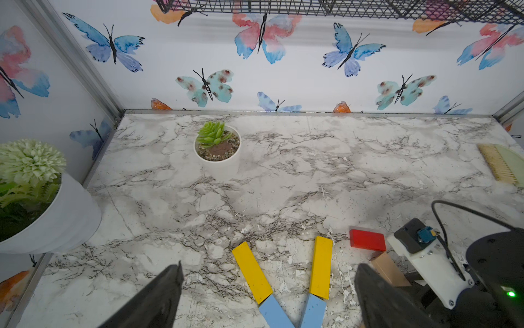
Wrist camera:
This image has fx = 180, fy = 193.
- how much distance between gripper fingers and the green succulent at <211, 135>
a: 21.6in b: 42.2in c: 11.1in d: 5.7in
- c
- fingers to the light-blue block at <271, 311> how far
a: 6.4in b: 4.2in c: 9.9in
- c
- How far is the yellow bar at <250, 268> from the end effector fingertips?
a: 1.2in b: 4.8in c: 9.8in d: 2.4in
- c
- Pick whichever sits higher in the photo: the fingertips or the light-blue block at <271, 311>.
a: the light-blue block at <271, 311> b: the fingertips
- b
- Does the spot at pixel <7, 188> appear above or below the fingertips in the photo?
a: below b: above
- b
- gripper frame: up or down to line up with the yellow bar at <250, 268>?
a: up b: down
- b
